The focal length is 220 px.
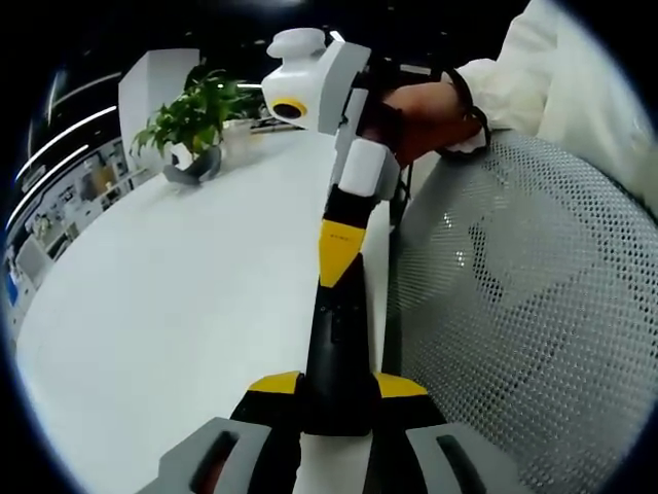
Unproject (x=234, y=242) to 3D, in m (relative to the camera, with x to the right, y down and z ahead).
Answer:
(-0.131, -0.026, 0.249)

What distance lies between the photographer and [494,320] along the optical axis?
10.7cm

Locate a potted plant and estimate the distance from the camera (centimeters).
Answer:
[195,118], 39.1 centimeters

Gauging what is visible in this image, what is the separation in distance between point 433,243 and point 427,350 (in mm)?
94

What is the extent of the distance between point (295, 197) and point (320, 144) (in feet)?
1.659

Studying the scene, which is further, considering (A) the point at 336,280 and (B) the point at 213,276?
(B) the point at 213,276

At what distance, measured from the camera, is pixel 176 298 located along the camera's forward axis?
0.177 meters

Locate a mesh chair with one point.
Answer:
(514, 309)

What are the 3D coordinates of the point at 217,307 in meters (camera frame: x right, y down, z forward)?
(-0.111, 0.040, 0.173)

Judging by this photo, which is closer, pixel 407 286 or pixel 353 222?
pixel 353 222

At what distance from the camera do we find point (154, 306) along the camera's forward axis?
167 mm

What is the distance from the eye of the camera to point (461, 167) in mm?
170

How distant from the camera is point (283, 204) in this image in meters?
0.324

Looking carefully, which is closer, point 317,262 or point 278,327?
point 278,327

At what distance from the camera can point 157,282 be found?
19.3cm

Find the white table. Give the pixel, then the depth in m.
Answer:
[165, 309], 0.166 m

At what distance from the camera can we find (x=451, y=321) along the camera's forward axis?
0.139 m

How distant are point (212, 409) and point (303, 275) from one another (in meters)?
0.143

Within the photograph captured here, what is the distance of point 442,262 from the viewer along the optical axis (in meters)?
0.168

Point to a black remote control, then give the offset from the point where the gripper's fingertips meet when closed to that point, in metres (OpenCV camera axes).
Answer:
[337,345], offset (0.001, -0.004, -0.007)

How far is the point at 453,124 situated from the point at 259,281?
0.712 feet
